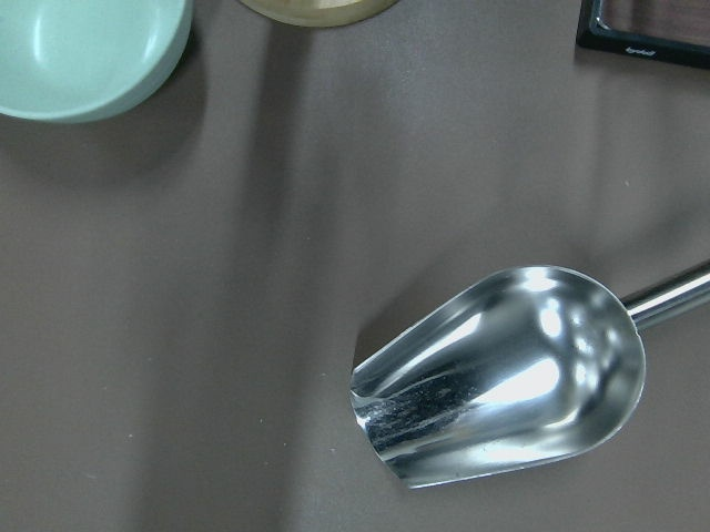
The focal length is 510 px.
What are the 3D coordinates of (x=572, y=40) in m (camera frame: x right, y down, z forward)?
(0.123, -0.127, 0.291)

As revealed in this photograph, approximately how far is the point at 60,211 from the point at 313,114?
0.154 meters

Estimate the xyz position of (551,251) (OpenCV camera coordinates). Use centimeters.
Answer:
(11.0, -0.7, 28.8)

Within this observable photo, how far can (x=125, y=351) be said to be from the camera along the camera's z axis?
29.0 centimetres

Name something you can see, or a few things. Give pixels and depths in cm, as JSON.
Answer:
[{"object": "metal scoop", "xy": [504, 371], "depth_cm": 26.7}]

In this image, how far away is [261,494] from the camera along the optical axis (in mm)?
288

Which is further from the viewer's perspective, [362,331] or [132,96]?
[362,331]

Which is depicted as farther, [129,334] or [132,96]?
[129,334]

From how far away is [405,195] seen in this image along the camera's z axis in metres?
0.290

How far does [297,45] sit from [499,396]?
223mm

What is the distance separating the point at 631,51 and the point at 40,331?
36.9cm

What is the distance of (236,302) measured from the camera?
0.951 ft

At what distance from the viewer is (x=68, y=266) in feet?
0.956

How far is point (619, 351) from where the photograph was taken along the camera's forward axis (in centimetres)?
24.9

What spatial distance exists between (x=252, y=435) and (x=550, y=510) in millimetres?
172

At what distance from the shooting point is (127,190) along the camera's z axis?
292mm

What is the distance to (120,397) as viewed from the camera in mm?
290
